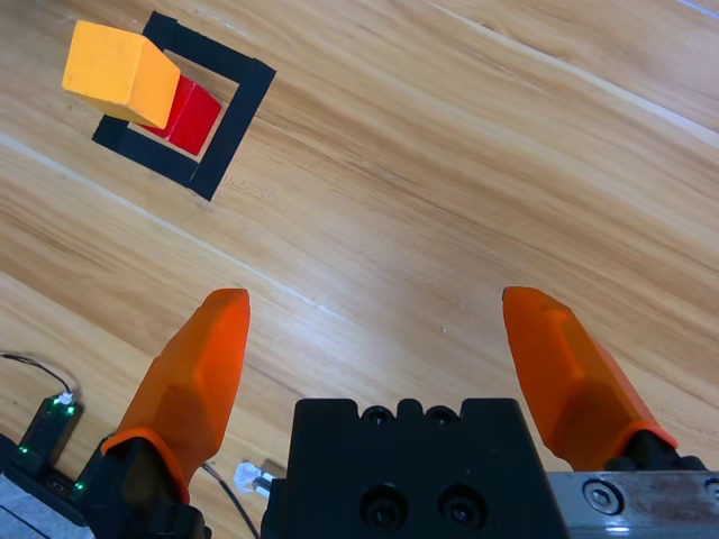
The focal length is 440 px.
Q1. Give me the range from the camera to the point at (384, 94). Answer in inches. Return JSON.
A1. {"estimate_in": 11.8}

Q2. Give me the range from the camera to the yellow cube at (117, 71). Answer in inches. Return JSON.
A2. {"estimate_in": 9.2}

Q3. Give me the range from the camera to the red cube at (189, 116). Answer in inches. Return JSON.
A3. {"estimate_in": 11.0}

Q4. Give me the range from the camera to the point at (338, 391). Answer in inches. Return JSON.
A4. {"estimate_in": 12.0}

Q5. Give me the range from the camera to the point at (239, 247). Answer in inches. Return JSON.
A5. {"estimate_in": 12.2}

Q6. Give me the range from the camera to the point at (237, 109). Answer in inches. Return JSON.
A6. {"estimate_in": 12.2}

